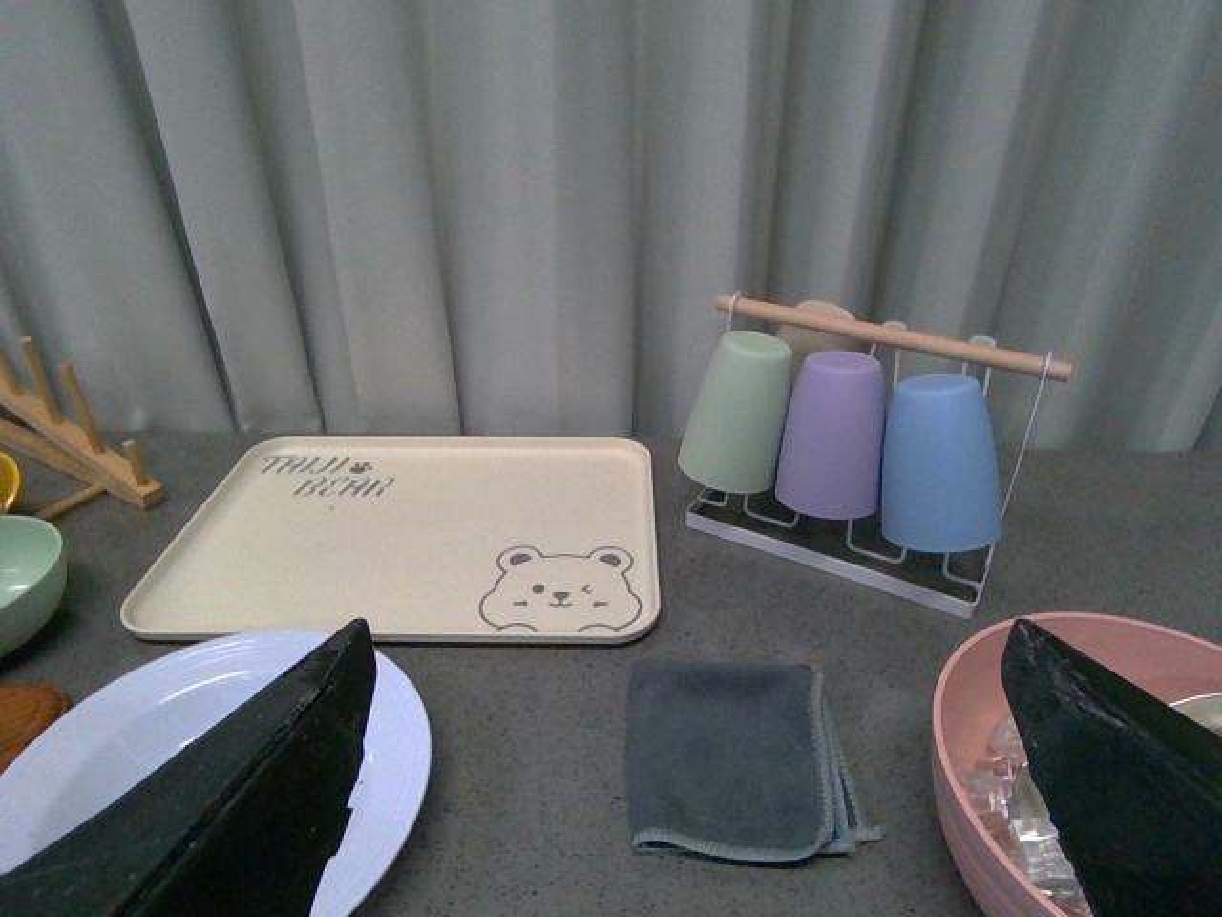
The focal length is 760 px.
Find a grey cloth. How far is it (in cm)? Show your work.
Pixel: (739, 778)
Endpoints: (626, 760), (846, 765)
Span in pixels = sqrt((846 - 626)^2 + (765 - 760)^2) = 220 px
Actual span: about 12.4 cm
Depth = focal length * actual span / span in pixels = 760 * 12.4 / 220 = 42.8 cm
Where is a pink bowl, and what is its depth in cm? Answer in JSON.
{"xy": [1173, 663], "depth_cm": 39.3}
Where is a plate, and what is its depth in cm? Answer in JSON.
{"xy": [128, 726], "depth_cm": 42.2}
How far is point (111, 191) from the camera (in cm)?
65.8
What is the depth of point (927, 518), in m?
0.517
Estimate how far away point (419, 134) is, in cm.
63.9
